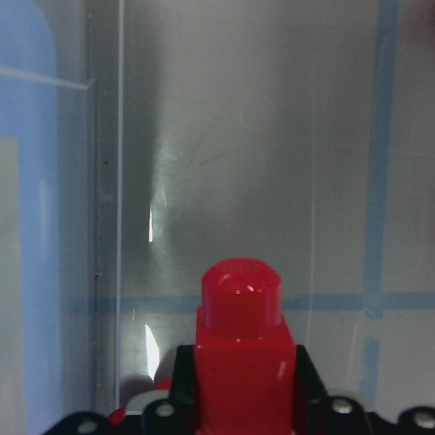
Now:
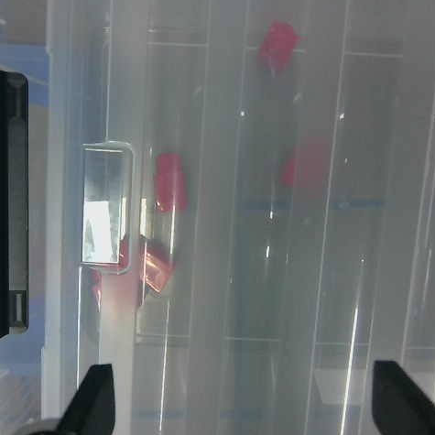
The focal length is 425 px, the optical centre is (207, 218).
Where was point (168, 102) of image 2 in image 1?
[247, 96]
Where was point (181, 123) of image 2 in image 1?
[274, 140]
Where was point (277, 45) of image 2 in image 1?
out of view
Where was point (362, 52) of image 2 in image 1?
out of view
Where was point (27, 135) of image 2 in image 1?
out of view
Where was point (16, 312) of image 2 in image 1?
out of view
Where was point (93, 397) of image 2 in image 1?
on the gripper
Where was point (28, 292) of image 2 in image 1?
out of view
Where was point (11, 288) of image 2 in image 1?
out of view
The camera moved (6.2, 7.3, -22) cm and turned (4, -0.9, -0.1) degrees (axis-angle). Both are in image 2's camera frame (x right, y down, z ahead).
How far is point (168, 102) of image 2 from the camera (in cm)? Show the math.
Match in image 1: (247, 96)
Lens distortion: small
Without the rotation = (247, 96) rotated by (-4, 0.9, 0.1) degrees = (253, 127)
Shift in x = 253 - 168 = 85 px
Pixels from centre = 253 - 207 = 46 px
Depth = (focal length * move right - pixels from centre * move ahead) / shift = (425 * 6.2 - 46 * (-22)) / 85 = (2635 - (-1012)) / 85 = 3647 / 85 = 42.9 cm
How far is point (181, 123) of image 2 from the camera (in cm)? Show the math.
Match in image 1: (274, 140)
Lens distortion: small
Without the rotation = (274, 140) rotated by (-4, 0.9, 0.1) degrees = (280, 170)
Shift in x = 280 - 181 = 99 px
Pixels from centre = 280 - 207 = 73 px
Depth = (focal length * move right - pixels from centre * move ahead) / shift = (425 * 6.2 - 73 * (-22)) / 99 = (2635 - (-1606)) / 99 = 4241 / 99 = 42.8 cm
